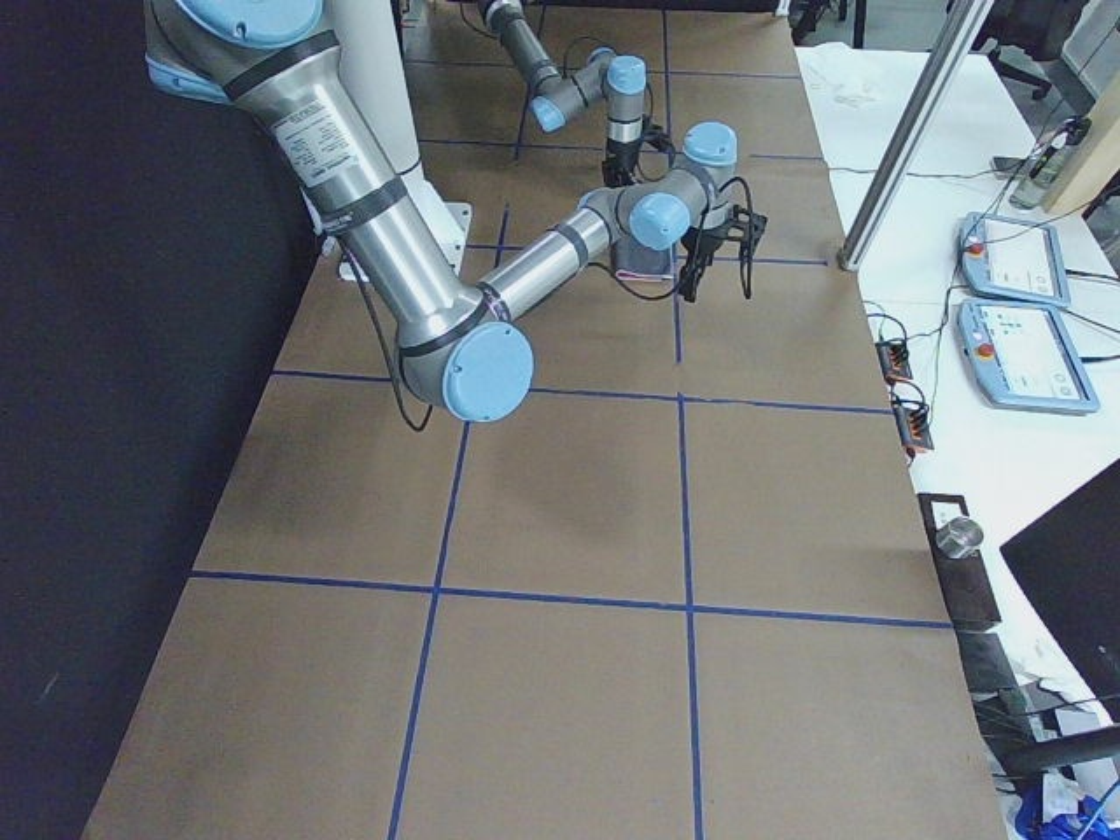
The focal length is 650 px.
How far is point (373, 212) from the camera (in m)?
0.64
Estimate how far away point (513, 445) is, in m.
1.18
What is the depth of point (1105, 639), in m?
0.86
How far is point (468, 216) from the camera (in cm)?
152.7
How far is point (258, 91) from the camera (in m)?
0.56
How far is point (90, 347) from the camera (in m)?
0.88
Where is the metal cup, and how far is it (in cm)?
(956, 538), 108.4 cm
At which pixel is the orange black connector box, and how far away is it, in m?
(893, 354), 1.383 m
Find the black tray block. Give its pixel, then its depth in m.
(965, 585), 1.066 m
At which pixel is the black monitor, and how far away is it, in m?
(1068, 562), 0.883 m
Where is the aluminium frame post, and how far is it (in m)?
(956, 32), 1.025 m
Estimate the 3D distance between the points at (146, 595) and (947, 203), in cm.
205.5
